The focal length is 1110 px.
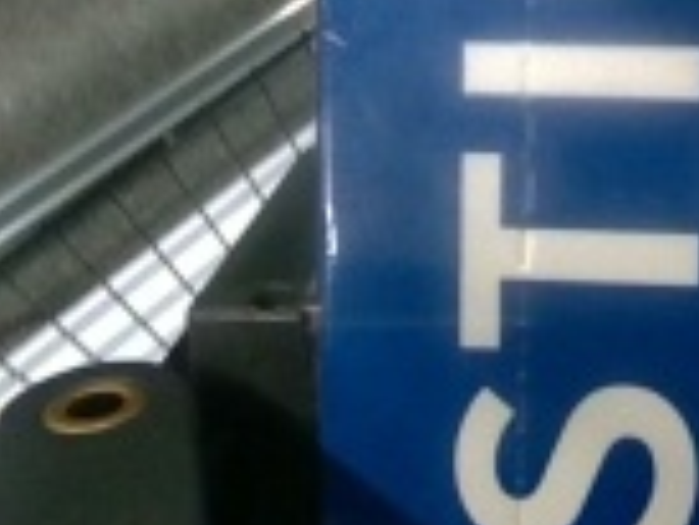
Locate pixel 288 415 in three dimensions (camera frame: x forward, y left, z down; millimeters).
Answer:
(77, 4, 10)

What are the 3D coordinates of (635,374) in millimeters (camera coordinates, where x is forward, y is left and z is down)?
(65, -17, 7)

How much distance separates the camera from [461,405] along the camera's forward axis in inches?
2.71

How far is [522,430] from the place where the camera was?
0.223 feet

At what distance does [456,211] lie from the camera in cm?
6.6

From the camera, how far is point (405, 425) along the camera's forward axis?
7.0cm

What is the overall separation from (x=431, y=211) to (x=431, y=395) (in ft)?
0.038

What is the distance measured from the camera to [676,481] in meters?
0.066

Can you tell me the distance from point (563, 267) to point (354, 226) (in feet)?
0.042

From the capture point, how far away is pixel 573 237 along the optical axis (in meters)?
0.064

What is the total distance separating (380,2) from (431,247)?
15 mm

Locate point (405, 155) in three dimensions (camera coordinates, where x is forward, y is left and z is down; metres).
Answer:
(0.066, -0.003, -0.006)

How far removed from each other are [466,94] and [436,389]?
0.060 feet

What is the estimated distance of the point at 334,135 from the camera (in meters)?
0.067

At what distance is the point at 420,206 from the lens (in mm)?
66

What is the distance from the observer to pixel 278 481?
0.255 feet
